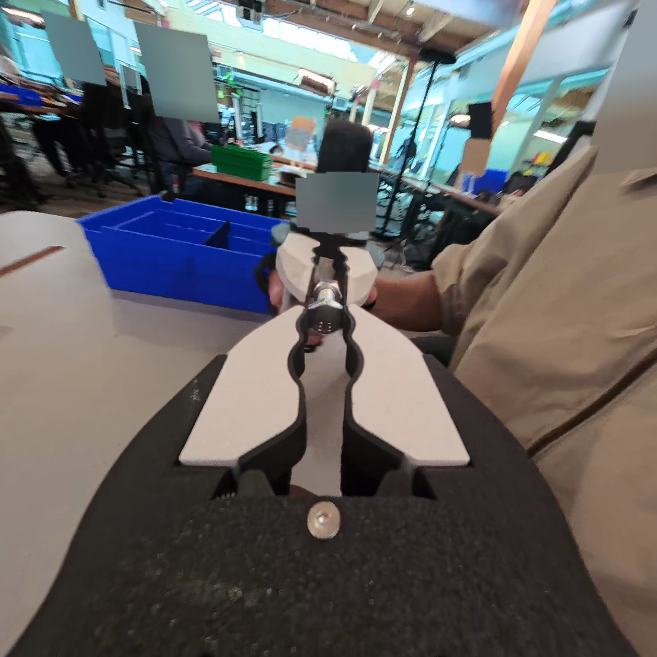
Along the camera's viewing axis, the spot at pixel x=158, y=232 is 547mm out.
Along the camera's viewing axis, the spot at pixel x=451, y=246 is 451mm out.
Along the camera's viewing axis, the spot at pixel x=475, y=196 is 2241mm out.
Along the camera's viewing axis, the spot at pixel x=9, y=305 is 354mm out.
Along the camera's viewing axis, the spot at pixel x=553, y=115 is 4122mm out.
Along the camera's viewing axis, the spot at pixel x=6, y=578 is 167mm out.
